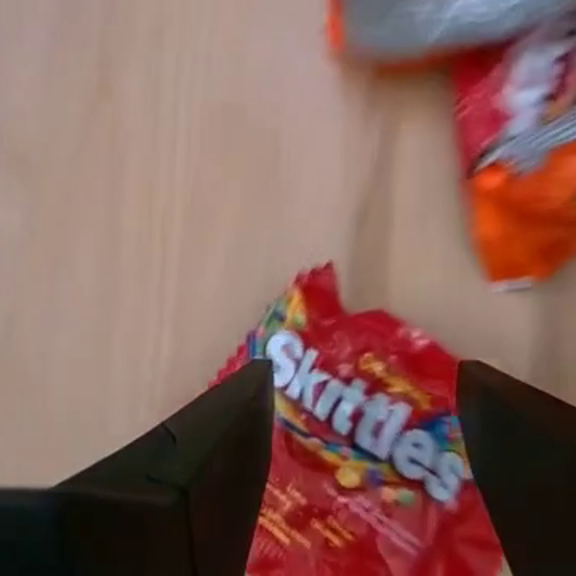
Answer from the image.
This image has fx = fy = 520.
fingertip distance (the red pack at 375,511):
34mm
